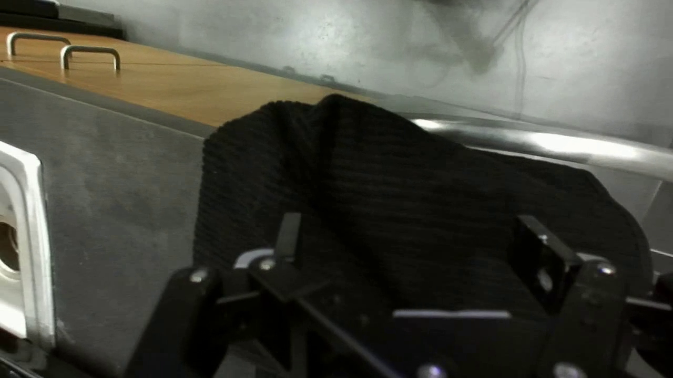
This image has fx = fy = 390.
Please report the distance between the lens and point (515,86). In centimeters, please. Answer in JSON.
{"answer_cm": 101.1}

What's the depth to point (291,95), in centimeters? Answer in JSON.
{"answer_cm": 75.6}

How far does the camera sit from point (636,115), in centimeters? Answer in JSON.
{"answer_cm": 95.5}

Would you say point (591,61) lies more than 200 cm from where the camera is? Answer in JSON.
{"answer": false}

